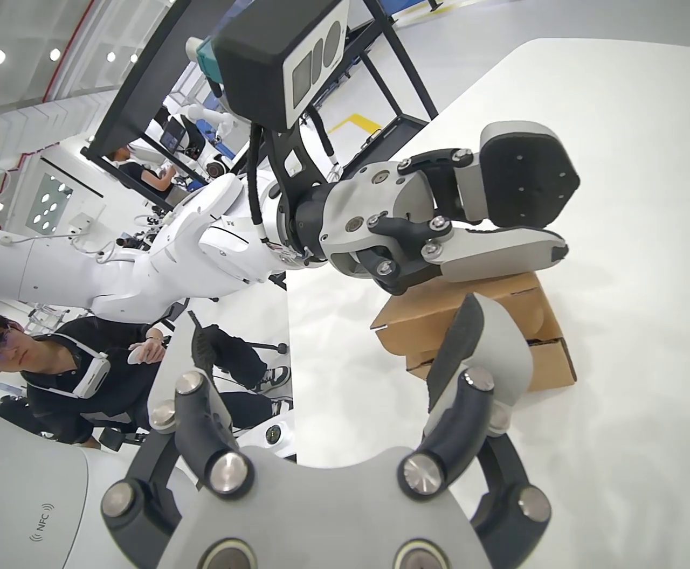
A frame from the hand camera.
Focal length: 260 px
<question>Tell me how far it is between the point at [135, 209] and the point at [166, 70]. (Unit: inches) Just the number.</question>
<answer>160.2</answer>
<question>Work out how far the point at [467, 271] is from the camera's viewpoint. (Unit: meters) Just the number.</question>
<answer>0.135</answer>
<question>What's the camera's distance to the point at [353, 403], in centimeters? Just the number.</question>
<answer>27.9</answer>
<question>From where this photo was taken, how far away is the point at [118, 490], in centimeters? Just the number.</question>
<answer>6.1</answer>
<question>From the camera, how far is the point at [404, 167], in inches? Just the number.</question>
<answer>6.6</answer>
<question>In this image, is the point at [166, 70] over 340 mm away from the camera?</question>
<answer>yes</answer>
